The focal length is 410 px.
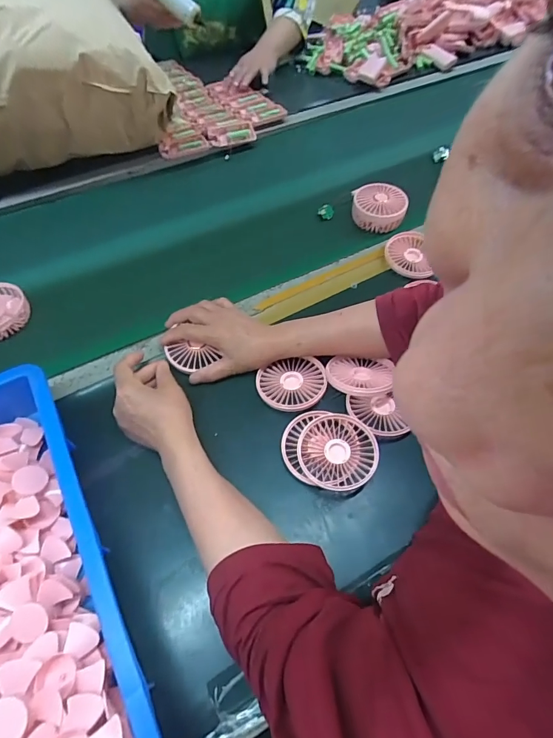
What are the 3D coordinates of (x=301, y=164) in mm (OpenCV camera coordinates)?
(56, -457, 910)

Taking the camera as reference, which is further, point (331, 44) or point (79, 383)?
point (331, 44)

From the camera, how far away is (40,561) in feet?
1.276

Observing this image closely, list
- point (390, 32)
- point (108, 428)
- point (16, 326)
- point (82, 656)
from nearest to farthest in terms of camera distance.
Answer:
point (82, 656)
point (108, 428)
point (16, 326)
point (390, 32)

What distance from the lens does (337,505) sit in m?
0.452

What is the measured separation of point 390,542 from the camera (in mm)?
428

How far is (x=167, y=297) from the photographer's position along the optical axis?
0.646 m

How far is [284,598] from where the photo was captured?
0.334 metres

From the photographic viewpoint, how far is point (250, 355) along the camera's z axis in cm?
50.7

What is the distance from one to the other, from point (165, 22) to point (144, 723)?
1.195 meters

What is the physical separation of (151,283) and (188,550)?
398 mm

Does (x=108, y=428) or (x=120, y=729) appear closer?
(x=120, y=729)

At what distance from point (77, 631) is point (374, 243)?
0.645 m

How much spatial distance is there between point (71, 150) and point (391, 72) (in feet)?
2.449

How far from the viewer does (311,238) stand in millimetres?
691

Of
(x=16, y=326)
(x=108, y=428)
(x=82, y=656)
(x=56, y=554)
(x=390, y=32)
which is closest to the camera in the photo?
(x=82, y=656)

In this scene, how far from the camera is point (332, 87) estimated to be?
956mm

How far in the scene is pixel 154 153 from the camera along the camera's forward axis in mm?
808

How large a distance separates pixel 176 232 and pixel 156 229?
0.114 ft

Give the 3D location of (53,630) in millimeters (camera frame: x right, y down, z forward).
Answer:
(-192, 226, 350)

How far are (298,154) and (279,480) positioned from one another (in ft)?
2.424

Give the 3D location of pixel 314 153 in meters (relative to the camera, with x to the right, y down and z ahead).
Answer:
(0.084, -0.479, 0.903)

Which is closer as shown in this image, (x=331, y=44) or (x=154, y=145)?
(x=154, y=145)
